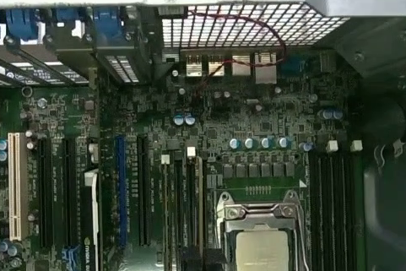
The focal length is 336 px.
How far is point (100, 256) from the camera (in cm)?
20.8
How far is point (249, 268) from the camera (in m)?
0.273
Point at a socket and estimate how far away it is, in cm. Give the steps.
Location: (261, 252)
Edges: (218, 246), (304, 238)
Apparent size = sqrt((304 - 218)^2 + (246 - 238)^2) = 86 px
Real size: about 7.2 cm
Depth = focal length * real size / apparent size = 336 * 7.2 / 86 = 28.1 cm
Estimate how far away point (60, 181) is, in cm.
27.8
